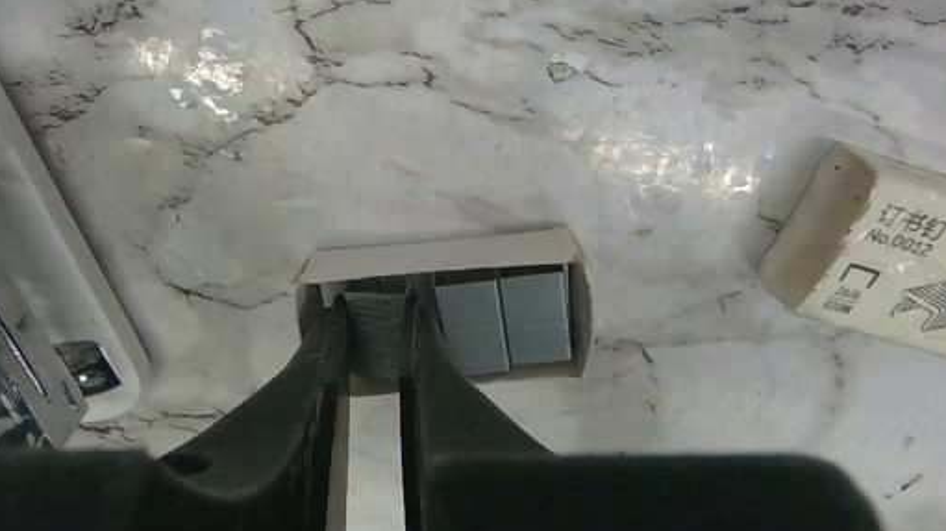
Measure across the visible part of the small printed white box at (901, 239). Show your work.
Real span ≈ 3.2 cm
Endpoints: (872, 334), (923, 173)
Span in pixels = sqrt((923 - 872)^2 + (334 - 173)^2) = 169 px
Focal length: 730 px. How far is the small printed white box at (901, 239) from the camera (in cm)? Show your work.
Depth = focal length * real span / span in pixels = 730 * 3.2 / 169 = 13.8 cm
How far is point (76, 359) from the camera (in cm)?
15.7
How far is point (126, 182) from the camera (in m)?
0.148
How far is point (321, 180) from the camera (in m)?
0.146
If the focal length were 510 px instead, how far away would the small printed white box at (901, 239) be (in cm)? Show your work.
Depth = focal length * real span / span in pixels = 510 * 3.2 / 169 = 9.7 cm
